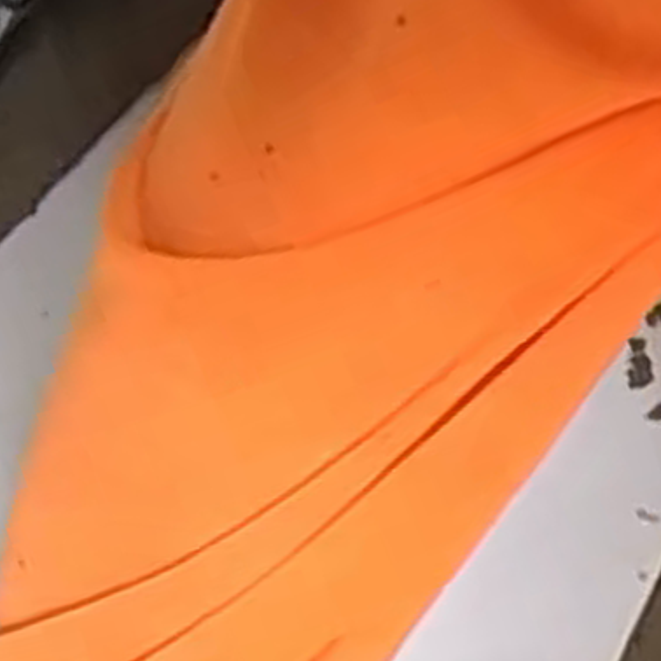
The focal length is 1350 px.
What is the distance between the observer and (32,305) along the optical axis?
447 millimetres

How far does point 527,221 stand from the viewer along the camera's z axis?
0.669 feet

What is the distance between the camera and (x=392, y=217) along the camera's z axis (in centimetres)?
20.4

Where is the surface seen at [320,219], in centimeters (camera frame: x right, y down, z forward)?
(-0.2, -1.6, 20.3)

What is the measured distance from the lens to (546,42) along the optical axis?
0.189 m

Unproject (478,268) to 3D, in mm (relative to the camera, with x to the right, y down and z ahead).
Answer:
(22, -9, 207)

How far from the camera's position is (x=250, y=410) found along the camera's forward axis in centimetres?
21.9

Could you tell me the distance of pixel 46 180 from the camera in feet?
1.546

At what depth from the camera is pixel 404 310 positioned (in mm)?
211

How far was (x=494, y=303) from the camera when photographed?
210mm

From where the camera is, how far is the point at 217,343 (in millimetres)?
215
